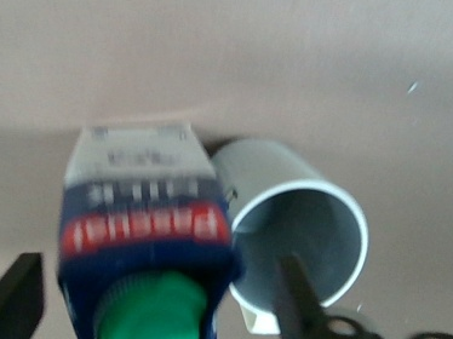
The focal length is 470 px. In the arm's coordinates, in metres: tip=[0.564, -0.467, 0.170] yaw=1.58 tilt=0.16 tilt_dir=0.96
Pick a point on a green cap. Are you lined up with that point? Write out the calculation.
Green cap: at (148, 335)
Where the gripper would land: (158, 289)
Offset right in the picture ≈ -0.005 m
Offset up in the picture ≈ -0.005 m
Picture right, in the arm's axes = (cos(yaw), sin(yaw)) = (cos(1.58), sin(1.58)) = (-0.009, 1.000)
Picture up, in the arm's axes = (-sin(yaw), cos(yaw)) = (-1.000, -0.009)
Move = offset right × picture right + offset up × picture up = -0.005 × (-0.009, 1.000) + (-0.005) × (-1.000, -0.009) = (0.005, -0.005) m
Target = tip + move = (0.564, -0.467) + (0.005, -0.005) = (0.569, -0.472) m
Distance to move = √(0.005² + (-0.005)²) = 0.007 m
Lined up (within 0.02 m)? 0.007 < 0.02, so yes
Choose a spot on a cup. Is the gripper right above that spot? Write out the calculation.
Cup: at (287, 210)
Where the gripper would land: (158, 289)
Offset right in the picture ≈ 0.100 m
Offset up in the picture ≈ -0.038 m (as if seen from straight overhead; perspective puts the point's pixel above the landing spot)
Picture right, in the arm's axes = (cos(yaw), sin(yaw)) = (cos(1.58), sin(1.58)) = (-0.009, 1.000)
Picture up, in the arm's axes = (-sin(yaw), cos(yaw)) = (-1.000, -0.009)
Move = offset right × picture right + offset up × picture up = 0.100 × (-0.009, 1.000) + (-0.038) × (-1.000, -0.009) = (0.037, 0.100) m
Target = tip + move = (0.564, -0.467) + (0.037, 0.100) = (0.601, -0.367) m
Distance to move = √(0.037² + 0.100²) = 0.107 m
Lined up (within 0.02 m)? 0.107 ≥ 0.02, so no
